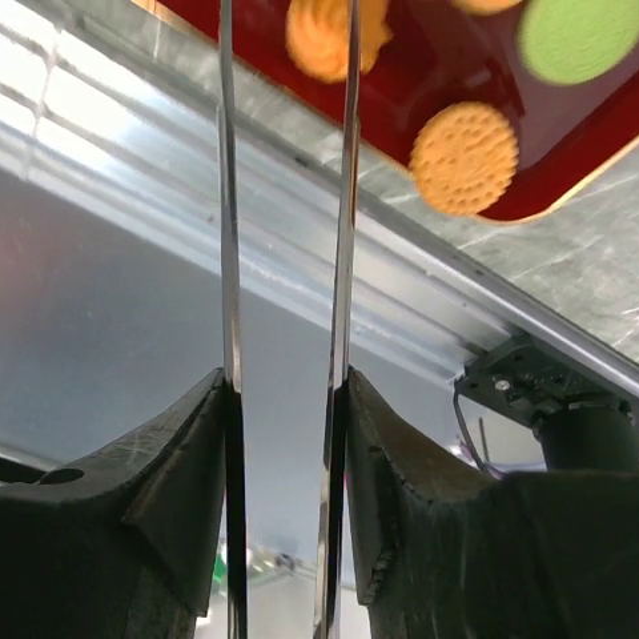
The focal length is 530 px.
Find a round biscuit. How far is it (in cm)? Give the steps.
Pixel: (465, 157)
Opposite edges: (419, 195), (509, 123)
Span in the image = √((509 − 419)² + (195 − 123)²) = 115 px
Actual span ≈ 4.9 cm
Depth = focal length × actual span ÷ span in the image = 530 × 4.9 ÷ 115 = 22.6 cm
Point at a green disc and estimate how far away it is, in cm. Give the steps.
Pixel: (585, 33)
Opposite edges: (518, 43), (637, 43)
Span in the image = 637 − 518 = 119 px
Actual span ≈ 4.4 cm
Depth = focal length × actual span ÷ span in the image = 530 × 4.4 ÷ 119 = 19.6 cm
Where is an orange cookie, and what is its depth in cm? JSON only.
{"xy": [322, 33], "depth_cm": 20.3}
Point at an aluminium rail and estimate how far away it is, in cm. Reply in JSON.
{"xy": [136, 147], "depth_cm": 26.4}
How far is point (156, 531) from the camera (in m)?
0.075
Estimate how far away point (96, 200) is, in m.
0.289
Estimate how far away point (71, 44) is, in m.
0.230
